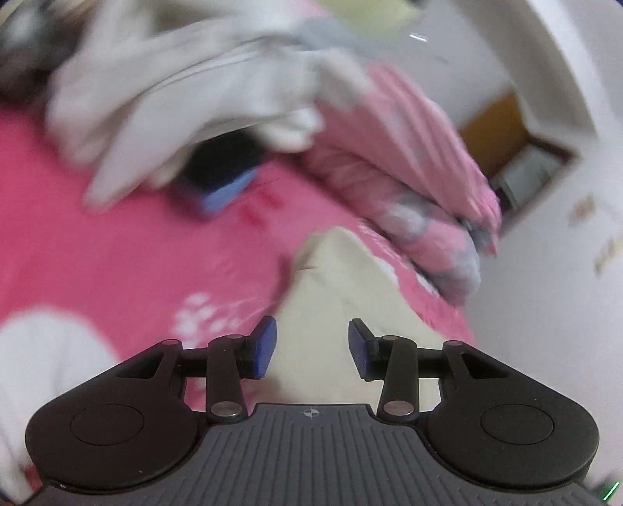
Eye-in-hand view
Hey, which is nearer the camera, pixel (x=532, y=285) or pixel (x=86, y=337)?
pixel (x=86, y=337)

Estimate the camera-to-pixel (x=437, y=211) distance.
0.768 meters

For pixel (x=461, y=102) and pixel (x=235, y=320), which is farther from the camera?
pixel (x=461, y=102)

